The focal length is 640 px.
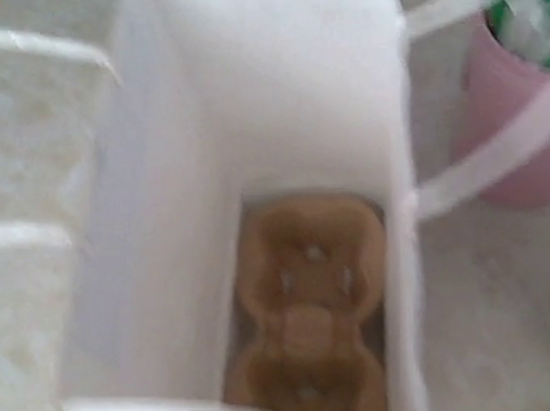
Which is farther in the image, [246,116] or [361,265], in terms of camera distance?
[361,265]

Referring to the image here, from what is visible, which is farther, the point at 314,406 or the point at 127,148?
the point at 314,406

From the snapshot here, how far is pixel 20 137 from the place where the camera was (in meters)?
0.594

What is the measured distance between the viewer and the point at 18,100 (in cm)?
61.6

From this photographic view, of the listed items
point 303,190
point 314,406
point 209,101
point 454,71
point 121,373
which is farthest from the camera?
point 454,71

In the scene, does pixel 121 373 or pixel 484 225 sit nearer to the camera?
pixel 121 373

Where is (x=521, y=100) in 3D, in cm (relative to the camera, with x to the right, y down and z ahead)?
(15.3, -6.5, 39.0)

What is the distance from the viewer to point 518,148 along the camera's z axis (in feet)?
1.406

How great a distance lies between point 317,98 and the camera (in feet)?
1.181

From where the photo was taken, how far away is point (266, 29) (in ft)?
1.052

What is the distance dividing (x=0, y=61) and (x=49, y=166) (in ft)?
0.463

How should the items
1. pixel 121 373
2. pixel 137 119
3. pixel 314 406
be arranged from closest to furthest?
pixel 121 373 < pixel 137 119 < pixel 314 406

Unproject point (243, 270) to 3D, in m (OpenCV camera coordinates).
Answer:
(-0.021, 0.047, 0.449)

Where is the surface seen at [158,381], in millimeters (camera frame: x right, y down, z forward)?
(-57, 86, 306)

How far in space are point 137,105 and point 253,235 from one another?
188 millimetres

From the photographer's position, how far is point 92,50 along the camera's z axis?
628mm

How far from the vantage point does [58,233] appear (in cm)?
53.4

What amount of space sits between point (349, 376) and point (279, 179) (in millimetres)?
149

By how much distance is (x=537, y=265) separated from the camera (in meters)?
0.467

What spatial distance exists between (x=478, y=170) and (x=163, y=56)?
0.266m

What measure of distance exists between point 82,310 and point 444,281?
1.028 ft

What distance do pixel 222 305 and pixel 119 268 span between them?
0.582 feet

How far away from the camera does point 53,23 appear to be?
0.659m
